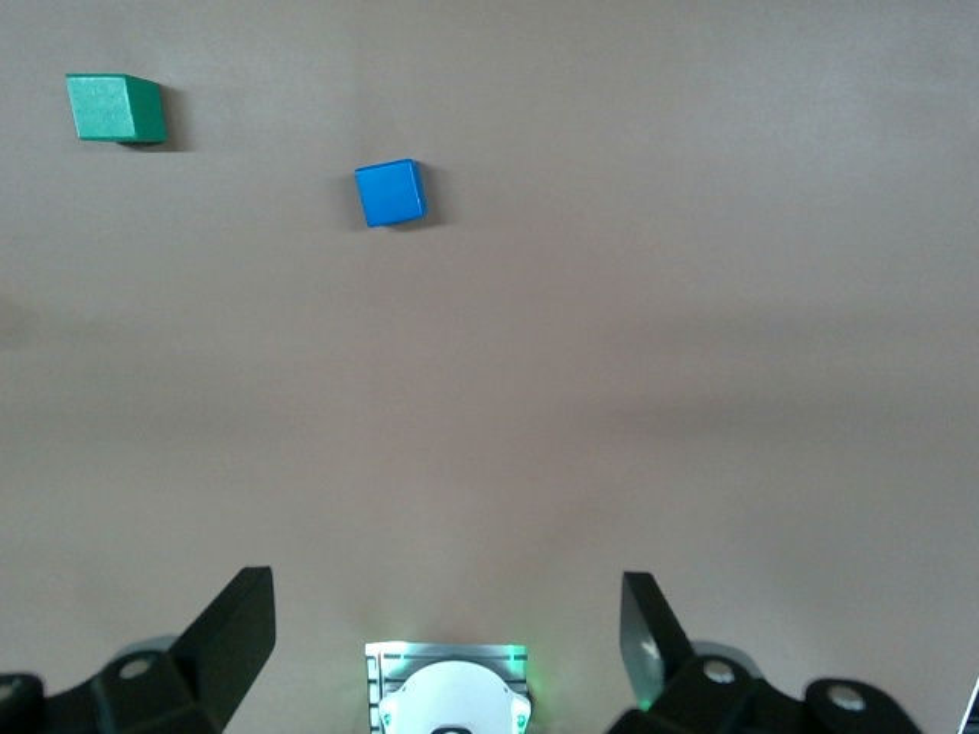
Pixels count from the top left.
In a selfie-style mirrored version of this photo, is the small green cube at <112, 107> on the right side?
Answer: yes
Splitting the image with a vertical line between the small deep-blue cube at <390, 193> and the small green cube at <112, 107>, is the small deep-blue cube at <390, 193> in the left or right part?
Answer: right
